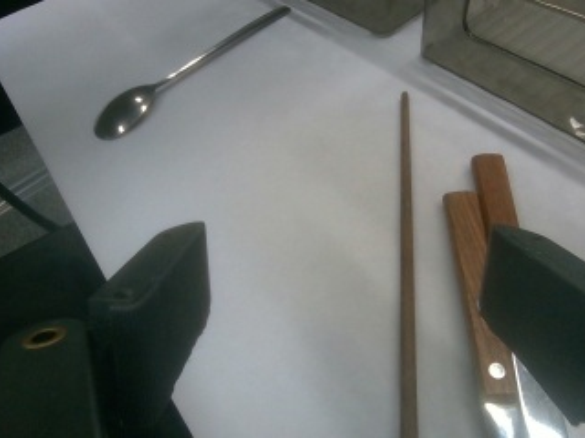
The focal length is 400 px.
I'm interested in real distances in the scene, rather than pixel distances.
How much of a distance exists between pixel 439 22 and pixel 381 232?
0.453 feet

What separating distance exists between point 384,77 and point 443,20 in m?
0.048

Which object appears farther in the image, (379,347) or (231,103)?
(231,103)

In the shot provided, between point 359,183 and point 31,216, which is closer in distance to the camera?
point 359,183

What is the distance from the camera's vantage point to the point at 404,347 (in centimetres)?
16.5

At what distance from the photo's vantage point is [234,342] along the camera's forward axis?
7.12 inches

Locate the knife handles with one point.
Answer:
(478, 247)

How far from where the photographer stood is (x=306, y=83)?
273mm

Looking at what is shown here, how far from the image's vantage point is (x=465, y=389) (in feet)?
0.503

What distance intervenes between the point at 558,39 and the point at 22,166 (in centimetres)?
143.8

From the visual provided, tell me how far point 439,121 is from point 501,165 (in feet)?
0.169

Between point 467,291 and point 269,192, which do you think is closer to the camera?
point 467,291

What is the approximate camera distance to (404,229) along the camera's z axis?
195 mm

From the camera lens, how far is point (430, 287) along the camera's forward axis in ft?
0.585

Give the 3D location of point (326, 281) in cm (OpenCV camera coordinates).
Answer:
(1.6, 3.0, 18.9)

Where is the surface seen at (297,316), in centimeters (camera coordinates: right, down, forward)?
(0.2, 4.5, 18.2)

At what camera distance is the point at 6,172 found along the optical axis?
1252 mm

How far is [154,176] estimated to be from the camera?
0.814ft
